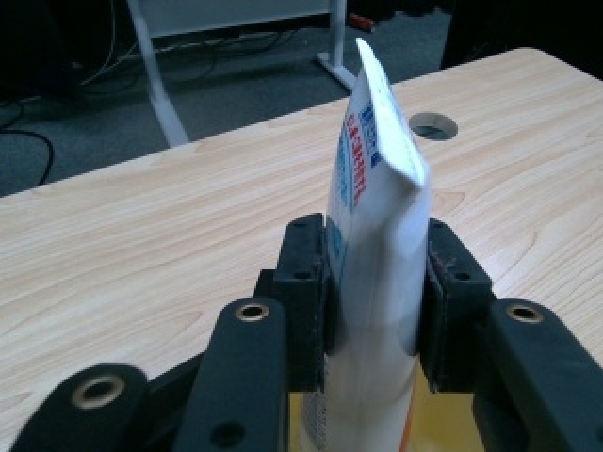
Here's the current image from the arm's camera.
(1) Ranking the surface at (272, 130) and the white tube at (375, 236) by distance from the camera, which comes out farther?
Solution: The surface at (272, 130) is further.
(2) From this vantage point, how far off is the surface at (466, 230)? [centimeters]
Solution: 31.0 cm or so.
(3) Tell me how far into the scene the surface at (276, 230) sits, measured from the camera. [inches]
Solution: That's 12.2 in.
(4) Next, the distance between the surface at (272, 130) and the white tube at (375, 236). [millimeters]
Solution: Around 338 mm, point to point.
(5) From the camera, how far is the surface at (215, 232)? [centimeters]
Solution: The camera is 30.9 cm from the surface at (215, 232).
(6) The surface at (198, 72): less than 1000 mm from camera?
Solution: No
